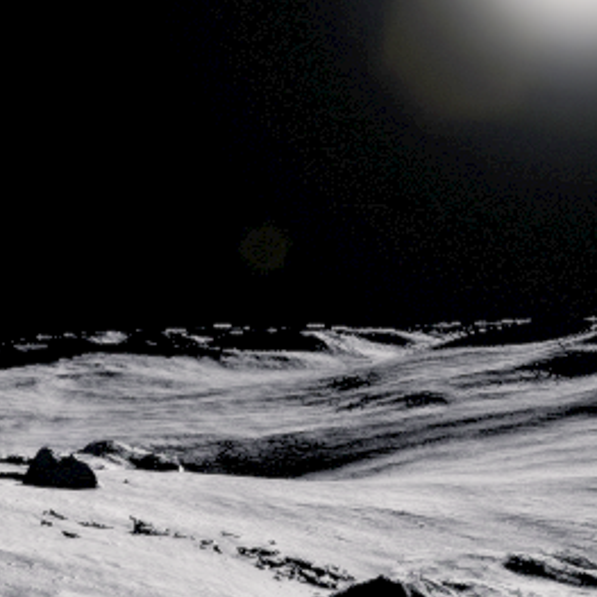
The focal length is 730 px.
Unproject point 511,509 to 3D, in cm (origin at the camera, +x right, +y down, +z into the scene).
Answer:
(1687, 1784, 6234)

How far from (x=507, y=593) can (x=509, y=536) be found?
1985 cm

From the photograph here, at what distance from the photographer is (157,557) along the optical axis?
29415 millimetres

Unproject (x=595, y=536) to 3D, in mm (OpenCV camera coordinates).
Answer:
(19990, 16975, 53527)

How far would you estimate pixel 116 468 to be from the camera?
74533 millimetres

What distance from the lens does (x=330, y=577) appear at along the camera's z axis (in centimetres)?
3439

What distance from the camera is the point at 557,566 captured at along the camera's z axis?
38.4 meters

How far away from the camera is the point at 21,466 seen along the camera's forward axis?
209ft

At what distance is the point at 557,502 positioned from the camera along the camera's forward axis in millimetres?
66112

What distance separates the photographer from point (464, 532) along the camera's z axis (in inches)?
2047

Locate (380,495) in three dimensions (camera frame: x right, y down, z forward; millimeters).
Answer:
(6811, 18216, 66213)

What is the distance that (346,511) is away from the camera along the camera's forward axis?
55687 millimetres

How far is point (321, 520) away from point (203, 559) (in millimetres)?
20202

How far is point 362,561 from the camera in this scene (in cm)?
3988
